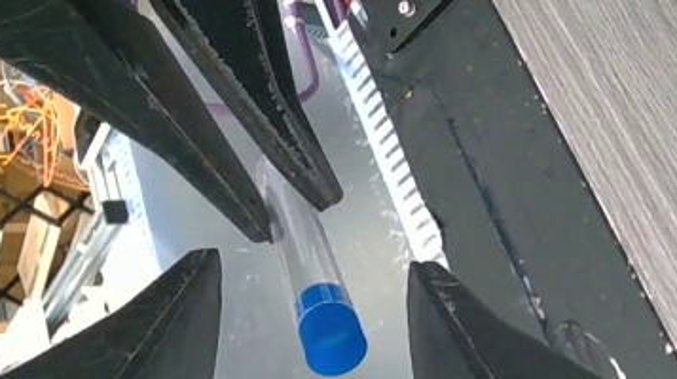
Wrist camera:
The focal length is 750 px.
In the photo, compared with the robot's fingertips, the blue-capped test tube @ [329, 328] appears lower.
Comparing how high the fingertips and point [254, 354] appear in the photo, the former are higher.
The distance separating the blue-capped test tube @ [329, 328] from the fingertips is 0.5 in.
